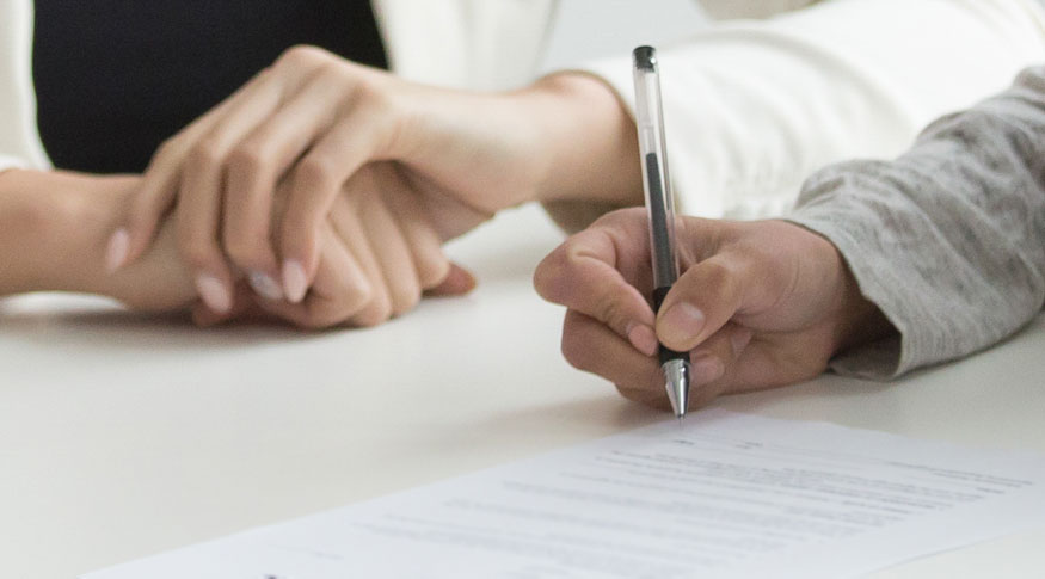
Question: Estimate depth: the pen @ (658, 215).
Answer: Roughly 26.6 inches.

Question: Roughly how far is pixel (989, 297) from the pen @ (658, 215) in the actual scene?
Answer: Roughly 5.8 inches.

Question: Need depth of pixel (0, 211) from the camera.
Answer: Roughly 34.9 inches.

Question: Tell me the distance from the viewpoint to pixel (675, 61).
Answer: Roughly 38.3 inches.

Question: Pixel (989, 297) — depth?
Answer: Roughly 28.4 inches.

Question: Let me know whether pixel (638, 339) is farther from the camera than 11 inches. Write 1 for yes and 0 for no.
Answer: 1

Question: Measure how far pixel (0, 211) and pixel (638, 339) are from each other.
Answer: Roughly 15.1 inches.

